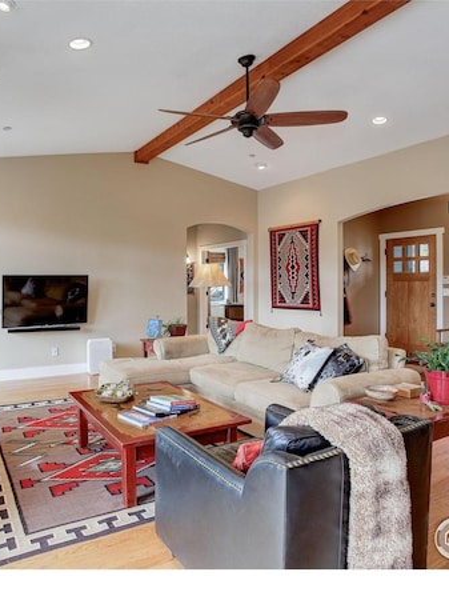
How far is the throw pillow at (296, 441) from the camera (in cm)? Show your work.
Edge pixels: (263, 446), (331, 446)
True size ≈ 23.2 cm
Apparent size = 331 - 263 = 68 px
Focal length ≈ 440 px
Distance from the camera = focal length * true size / apparent size = 440 * 23.2 / 68 = 150.1 cm
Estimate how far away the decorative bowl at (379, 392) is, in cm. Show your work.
Edge pixels: (365, 389), (396, 394)
True size ≈ 19.9 cm
Apparent size = sqrt((396 - 365)^2 + (394 - 389)^2) = 31 px
Distance from the camera = focal length * true size / apparent size = 440 * 19.9 / 31 = 282.5 cm
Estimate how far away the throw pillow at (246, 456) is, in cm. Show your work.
Edge pixels: (259, 439), (236, 470)
True size ≈ 15.9 cm
Apparent size = sqrt((259 - 236)^2 + (470 - 439)^2) = 39 px
Distance from the camera = focal length * true size / apparent size = 440 * 15.9 / 39 = 179.4 cm
